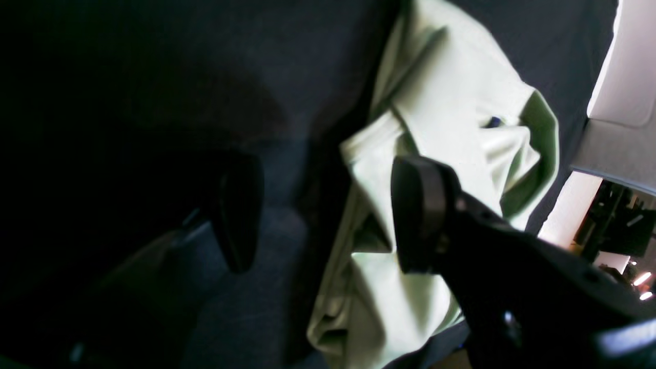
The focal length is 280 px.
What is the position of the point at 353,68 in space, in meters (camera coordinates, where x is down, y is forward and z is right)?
(-0.059, 0.138, 0.010)

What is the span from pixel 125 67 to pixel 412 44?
0.390ft

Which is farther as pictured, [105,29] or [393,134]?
[393,134]

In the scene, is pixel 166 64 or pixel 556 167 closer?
pixel 166 64

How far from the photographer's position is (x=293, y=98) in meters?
0.123

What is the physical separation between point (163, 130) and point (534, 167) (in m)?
0.239

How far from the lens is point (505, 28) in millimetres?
222

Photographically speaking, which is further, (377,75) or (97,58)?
(377,75)

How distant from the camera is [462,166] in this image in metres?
0.155

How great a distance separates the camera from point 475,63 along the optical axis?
154 mm

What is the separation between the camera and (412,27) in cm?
13.3

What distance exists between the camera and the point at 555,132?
0.216 metres

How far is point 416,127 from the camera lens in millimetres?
133

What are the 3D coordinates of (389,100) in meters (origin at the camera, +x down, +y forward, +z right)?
(-0.042, 0.135, 0.027)

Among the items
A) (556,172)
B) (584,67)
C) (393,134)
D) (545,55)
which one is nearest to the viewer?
(393,134)

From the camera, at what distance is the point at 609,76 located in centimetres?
46.3

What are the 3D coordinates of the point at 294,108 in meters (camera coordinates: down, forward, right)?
(-0.035, 0.125, -0.017)

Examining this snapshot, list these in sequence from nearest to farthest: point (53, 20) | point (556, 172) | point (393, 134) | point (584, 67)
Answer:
1. point (53, 20)
2. point (393, 134)
3. point (556, 172)
4. point (584, 67)

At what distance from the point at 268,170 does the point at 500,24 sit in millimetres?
220

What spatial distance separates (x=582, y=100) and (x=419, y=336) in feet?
1.574

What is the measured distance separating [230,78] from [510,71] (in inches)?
7.11

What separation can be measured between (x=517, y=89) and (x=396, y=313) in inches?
6.94

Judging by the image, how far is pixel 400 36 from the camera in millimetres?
139
